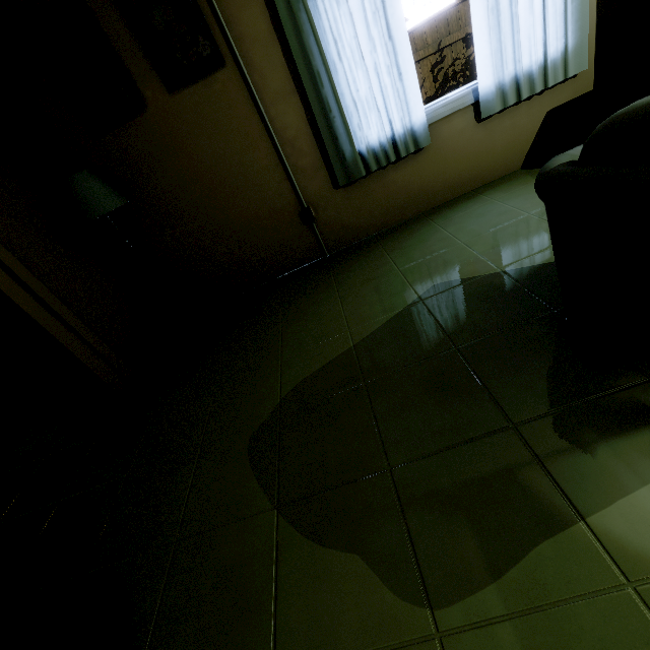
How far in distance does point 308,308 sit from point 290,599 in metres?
1.85

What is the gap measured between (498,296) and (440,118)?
6.03 ft

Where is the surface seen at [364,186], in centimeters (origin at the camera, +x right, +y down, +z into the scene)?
(36, -128, 299)

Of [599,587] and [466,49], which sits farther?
[466,49]

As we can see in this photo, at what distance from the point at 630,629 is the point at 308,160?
10.2ft

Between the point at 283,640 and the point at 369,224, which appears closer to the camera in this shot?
the point at 283,640

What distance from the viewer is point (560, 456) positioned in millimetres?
1094

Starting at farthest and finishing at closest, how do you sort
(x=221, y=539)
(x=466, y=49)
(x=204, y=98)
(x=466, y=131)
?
(x=466, y=49)
(x=466, y=131)
(x=204, y=98)
(x=221, y=539)

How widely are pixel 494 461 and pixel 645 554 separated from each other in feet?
1.33

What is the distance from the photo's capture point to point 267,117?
8.65 feet

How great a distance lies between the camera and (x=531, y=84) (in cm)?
265

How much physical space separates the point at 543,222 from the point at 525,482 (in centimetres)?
184

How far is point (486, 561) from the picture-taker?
962mm

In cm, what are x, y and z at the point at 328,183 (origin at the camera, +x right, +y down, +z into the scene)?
(3, -129, 295)

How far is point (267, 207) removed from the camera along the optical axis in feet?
9.87

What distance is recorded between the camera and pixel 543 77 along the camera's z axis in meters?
2.64

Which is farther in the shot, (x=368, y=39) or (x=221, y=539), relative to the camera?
(x=368, y=39)

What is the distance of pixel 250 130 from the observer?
2674mm

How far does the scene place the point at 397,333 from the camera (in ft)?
6.31

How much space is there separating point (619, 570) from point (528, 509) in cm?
22

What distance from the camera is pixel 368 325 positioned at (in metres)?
2.10

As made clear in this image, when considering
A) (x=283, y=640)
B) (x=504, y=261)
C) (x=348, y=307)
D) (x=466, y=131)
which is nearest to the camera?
(x=283, y=640)

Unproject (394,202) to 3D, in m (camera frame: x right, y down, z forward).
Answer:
(0.66, -1.17, 3.10)
